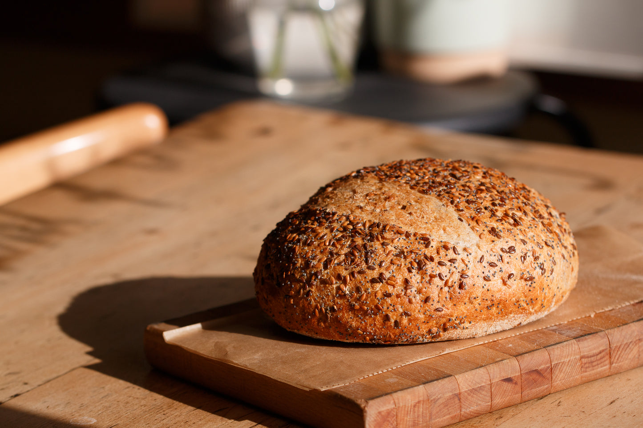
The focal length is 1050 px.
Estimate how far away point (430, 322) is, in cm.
65.3
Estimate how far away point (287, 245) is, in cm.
68.3
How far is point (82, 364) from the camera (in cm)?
72.0
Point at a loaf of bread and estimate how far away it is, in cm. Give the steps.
Pixel: (416, 256)
Edge pixels: (254, 272), (573, 243)
Apparent size = √((573 - 254)² + (272 - 243)²) = 320 px
Real size ≈ 20.5 cm
Depth = focal length × real size / apparent size = 1050 × 20.5 / 320 = 67.3 cm
